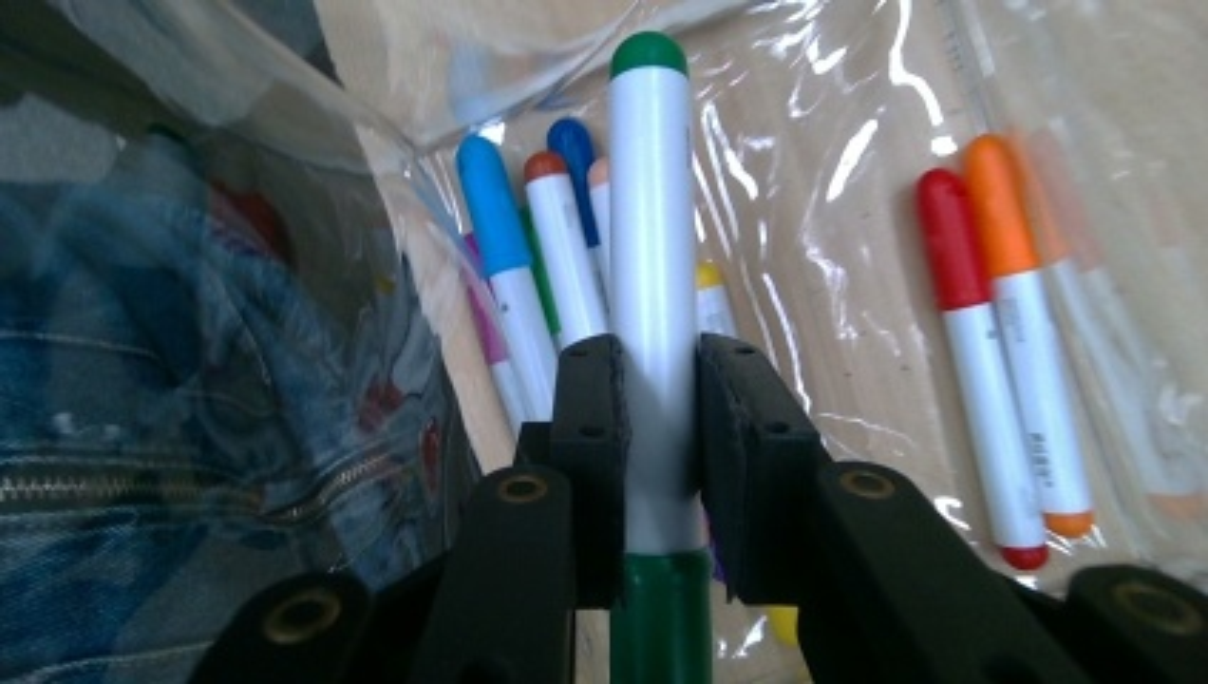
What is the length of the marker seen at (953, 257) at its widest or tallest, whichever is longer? 13.7 cm.
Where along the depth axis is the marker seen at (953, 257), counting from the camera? 20.1 cm.
